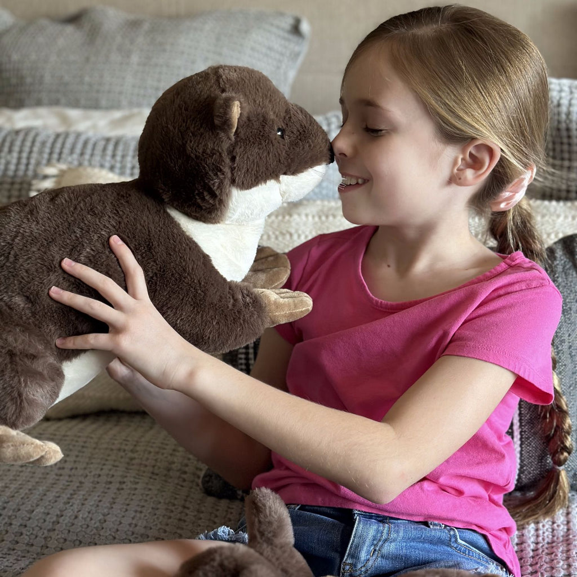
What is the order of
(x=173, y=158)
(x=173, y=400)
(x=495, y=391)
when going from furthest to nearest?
1. (x=173, y=400)
2. (x=495, y=391)
3. (x=173, y=158)

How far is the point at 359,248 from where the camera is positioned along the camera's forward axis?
1016 millimetres

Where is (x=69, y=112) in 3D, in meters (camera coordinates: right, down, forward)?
(-0.49, -0.39, 1.51)

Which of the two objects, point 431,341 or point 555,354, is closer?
point 431,341

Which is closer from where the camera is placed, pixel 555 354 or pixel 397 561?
pixel 397 561

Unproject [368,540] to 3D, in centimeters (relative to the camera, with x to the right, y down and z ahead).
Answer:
(9, 29, 78)

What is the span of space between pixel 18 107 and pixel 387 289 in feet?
3.82

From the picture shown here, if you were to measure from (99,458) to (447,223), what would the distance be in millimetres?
662

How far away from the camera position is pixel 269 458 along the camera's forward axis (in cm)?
102

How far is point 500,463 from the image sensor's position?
2.84ft

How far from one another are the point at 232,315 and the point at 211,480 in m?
0.45

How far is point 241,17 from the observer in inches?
65.2

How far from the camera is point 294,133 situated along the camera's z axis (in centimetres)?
72

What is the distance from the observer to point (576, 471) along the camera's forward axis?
1.03 meters

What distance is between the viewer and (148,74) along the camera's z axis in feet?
5.24

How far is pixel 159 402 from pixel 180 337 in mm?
285

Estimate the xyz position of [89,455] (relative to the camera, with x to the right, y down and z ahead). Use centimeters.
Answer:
(-32, 27, 111)

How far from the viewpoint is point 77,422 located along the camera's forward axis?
48.6 inches

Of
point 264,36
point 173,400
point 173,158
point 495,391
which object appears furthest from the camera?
point 264,36

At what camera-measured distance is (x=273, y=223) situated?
125 centimetres

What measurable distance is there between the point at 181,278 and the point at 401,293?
37cm

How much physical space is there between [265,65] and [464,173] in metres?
0.87

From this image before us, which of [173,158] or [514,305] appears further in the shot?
[514,305]
